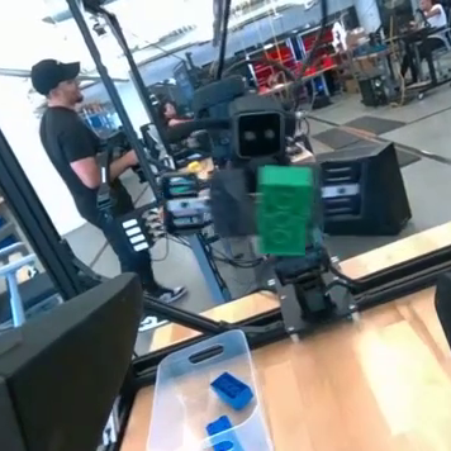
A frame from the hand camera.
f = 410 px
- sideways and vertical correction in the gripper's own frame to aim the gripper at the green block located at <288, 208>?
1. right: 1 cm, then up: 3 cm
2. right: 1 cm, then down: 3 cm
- 2
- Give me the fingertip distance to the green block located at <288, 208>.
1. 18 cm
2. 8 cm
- 1
